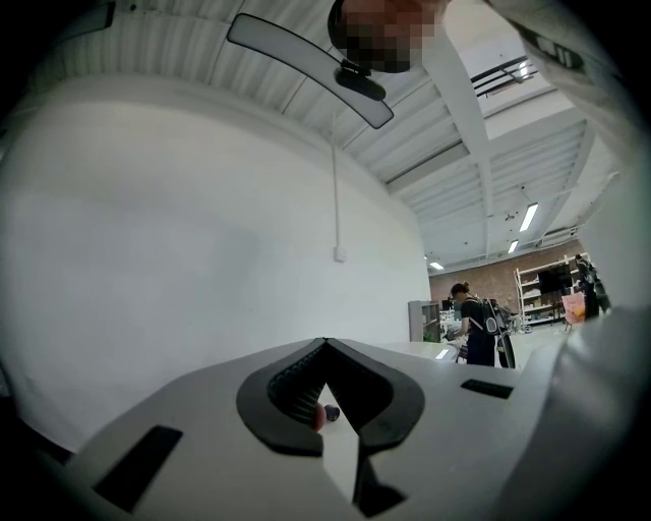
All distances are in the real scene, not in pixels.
The vector from the spot at pixel (x=209, y=330) to the spot at pixel (x=336, y=157) has a length of 166.4 cm.
Depth-wise, of the spot at pixel (x=336, y=157) and the spot at pixel (x=382, y=218), the nearer is the spot at pixel (x=336, y=157).
Judging by eye, the spot at pixel (x=403, y=126) is 112.2 cm from the camera.
Compared with the spot at pixel (x=246, y=348), the spot at pixel (x=358, y=120) is farther from the lens by 57.0 cm.
The depth of the spot at pixel (x=209, y=330) is 49.0 cm.
In camera coordinates, the spot at pixel (x=413, y=178) has a depth of 162.5 cm.
The estimated distance from the spot at pixel (x=413, y=178) to the spot at pixel (x=403, y=126) is 67.0 cm.
